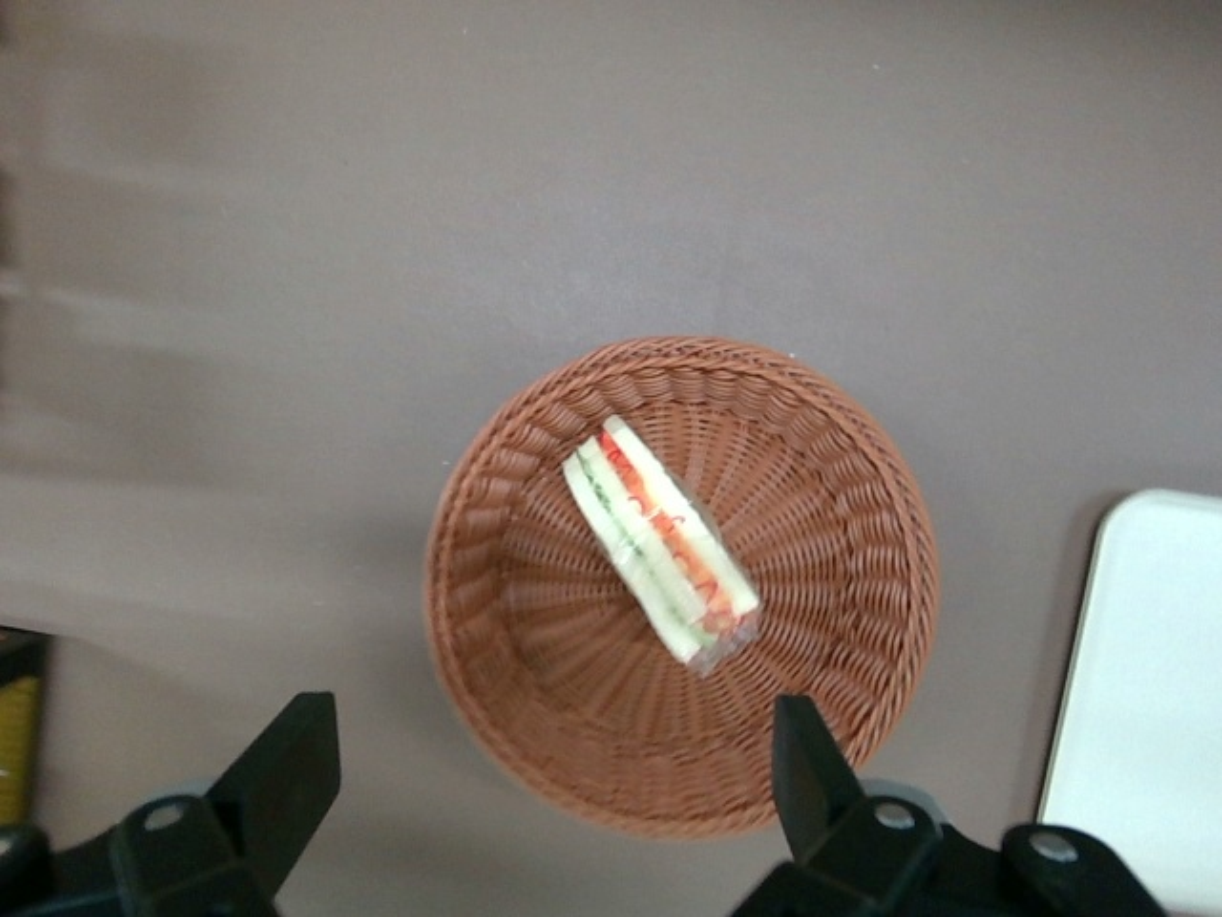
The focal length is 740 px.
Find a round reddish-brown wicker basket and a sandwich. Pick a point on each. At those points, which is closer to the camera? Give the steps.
Round reddish-brown wicker basket: at (841, 631), depth ≈ 46.1 cm
Sandwich: at (659, 551), depth ≈ 37.1 cm
Comparison: 37.1 < 46.1
Closer: sandwich
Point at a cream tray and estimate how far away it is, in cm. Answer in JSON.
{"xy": [1156, 709], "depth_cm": 47.8}
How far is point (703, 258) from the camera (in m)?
0.462
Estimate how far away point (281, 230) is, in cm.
46.3
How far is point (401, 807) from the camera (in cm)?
49.1
